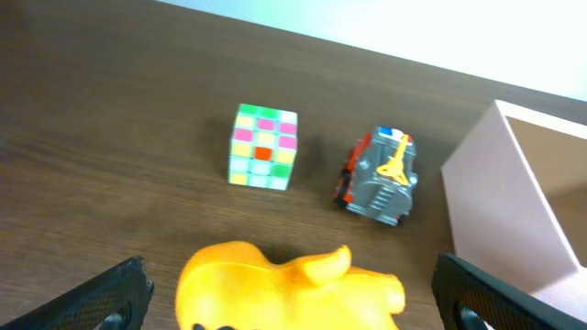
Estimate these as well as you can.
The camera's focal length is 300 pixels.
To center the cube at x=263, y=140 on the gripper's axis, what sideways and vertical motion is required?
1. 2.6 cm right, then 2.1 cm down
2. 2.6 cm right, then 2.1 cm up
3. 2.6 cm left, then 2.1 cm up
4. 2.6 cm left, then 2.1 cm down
4
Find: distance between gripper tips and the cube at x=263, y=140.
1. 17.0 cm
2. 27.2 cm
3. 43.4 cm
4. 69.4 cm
1
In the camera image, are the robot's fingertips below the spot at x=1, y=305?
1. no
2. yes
1
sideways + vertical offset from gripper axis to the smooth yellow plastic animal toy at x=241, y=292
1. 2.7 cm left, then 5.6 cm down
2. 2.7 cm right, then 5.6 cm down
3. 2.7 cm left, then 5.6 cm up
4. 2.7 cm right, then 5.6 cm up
1
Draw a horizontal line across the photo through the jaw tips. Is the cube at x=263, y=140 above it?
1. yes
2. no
1
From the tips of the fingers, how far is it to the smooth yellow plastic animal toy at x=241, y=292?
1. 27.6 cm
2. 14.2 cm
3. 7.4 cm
3
